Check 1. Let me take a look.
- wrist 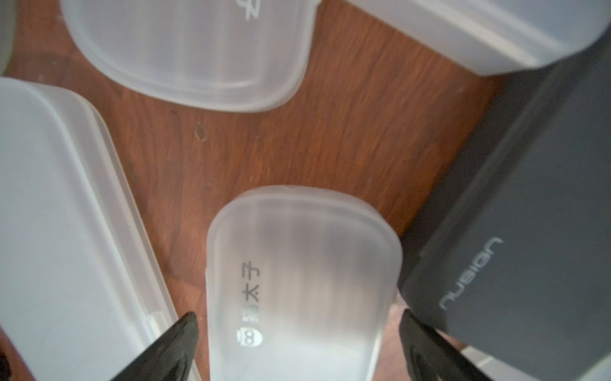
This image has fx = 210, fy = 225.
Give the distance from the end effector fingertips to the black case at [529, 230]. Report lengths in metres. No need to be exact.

0.08 metres.

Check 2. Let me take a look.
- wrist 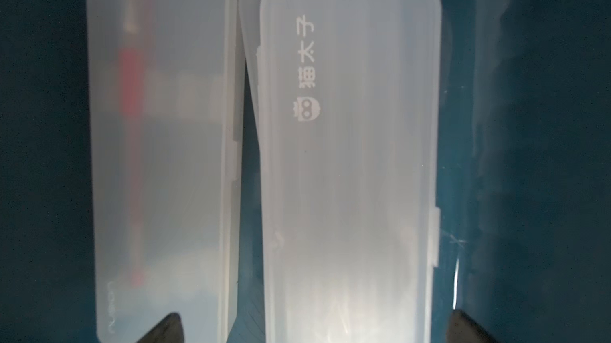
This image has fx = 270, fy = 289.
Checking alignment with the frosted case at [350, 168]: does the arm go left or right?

Right.

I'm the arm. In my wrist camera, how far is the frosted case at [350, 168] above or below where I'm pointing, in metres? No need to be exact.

Up: 0.03 metres.

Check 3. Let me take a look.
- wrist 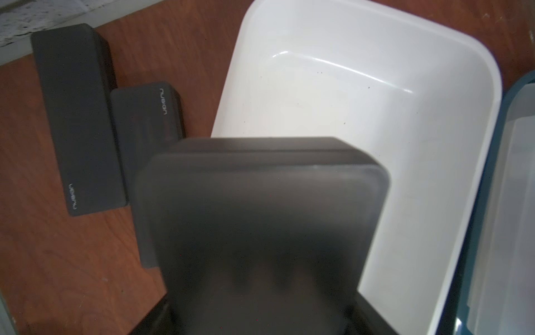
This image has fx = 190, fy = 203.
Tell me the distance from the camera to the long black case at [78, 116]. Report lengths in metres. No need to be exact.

0.22 metres.

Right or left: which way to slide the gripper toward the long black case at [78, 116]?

Left.

